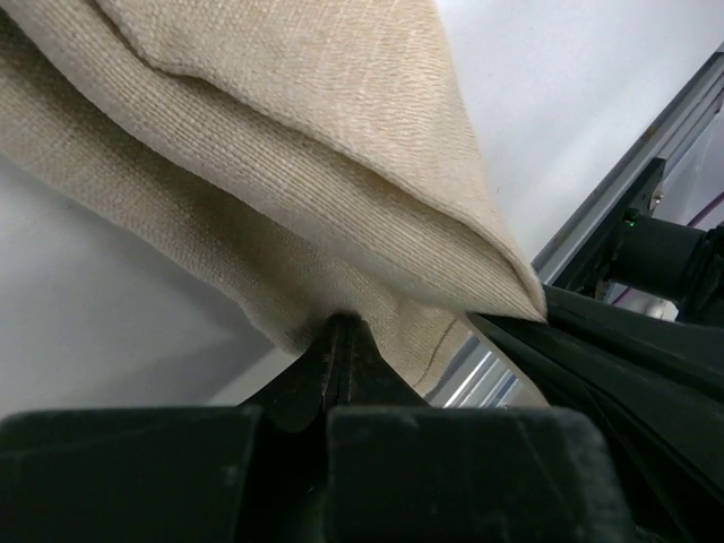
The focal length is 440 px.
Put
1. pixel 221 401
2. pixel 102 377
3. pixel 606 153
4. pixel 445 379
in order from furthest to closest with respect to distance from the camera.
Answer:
pixel 606 153
pixel 445 379
pixel 221 401
pixel 102 377

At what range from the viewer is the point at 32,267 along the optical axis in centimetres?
9.1

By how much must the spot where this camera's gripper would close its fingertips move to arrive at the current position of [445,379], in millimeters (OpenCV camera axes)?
(54, 44, 115)

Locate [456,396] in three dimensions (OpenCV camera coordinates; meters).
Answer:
(0.056, 0.072, 0.270)

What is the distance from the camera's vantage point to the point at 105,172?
8.4 cm

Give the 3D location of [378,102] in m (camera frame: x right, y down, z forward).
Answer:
(0.003, -0.035, 0.089)

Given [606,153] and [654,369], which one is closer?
[654,369]

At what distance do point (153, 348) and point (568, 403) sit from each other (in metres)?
0.107

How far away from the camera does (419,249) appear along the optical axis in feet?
0.299

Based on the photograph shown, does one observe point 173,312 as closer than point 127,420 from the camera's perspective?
No

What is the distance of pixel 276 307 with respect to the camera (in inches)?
4.96

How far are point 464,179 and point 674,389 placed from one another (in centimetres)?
6.1

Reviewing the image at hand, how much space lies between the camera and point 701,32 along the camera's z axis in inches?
15.04

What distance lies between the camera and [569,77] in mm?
234

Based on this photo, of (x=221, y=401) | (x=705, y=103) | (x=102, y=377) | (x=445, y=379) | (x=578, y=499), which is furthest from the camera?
(x=705, y=103)

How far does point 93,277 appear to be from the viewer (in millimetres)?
100

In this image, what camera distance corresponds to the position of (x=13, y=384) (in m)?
0.096

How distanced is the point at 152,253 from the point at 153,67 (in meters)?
0.052

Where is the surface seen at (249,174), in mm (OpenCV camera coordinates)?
(-20, -18, 77)

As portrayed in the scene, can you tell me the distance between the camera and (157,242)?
0.098m

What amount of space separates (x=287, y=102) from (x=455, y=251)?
45mm

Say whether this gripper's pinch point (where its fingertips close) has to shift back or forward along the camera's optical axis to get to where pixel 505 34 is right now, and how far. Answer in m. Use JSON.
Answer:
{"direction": "forward", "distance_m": 0.030}

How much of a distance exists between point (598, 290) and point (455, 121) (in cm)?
34.1

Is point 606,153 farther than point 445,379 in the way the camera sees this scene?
Yes

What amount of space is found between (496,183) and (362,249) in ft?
0.493

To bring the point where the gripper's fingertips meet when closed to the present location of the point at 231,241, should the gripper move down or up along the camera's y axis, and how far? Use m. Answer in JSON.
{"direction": "up", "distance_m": 0.025}

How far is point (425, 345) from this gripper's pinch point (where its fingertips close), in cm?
4.1
